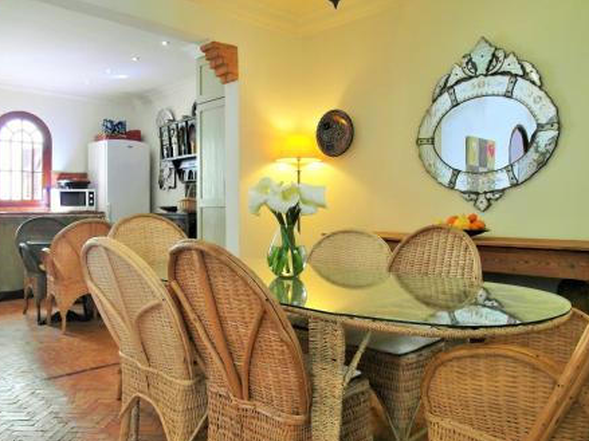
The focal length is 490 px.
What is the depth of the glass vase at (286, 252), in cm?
196.8
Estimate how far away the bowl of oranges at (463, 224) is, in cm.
311.8
